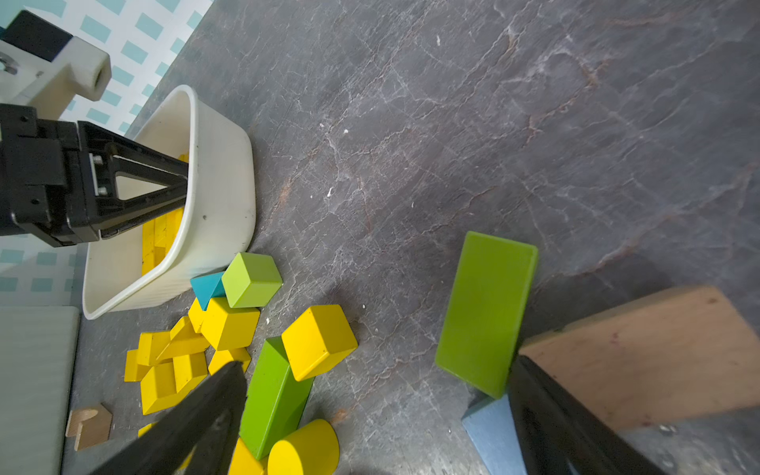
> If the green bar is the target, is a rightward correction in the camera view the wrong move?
Yes
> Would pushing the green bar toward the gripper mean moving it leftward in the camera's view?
No
